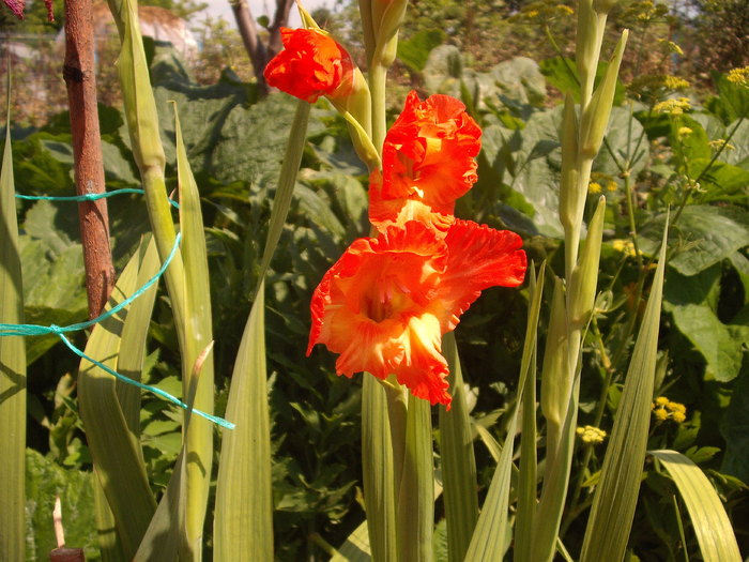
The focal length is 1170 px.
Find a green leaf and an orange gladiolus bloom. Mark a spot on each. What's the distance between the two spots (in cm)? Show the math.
Green leaf: pixel (194, 345), depth ≈ 59.8 cm
Orange gladiolus bloom: pixel (410, 299), depth ≈ 56.6 cm
Offset across the image ≈ 11.2 cm
Depth offset = 59.8 - 56.6 = 3.2 cm
Straight-line distance = √(offset across the image² + depth offset²) = √(11.2² + 3.2²) = 11.6 cm
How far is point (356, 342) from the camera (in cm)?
54.0
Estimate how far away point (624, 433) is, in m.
0.66
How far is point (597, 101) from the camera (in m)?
0.62
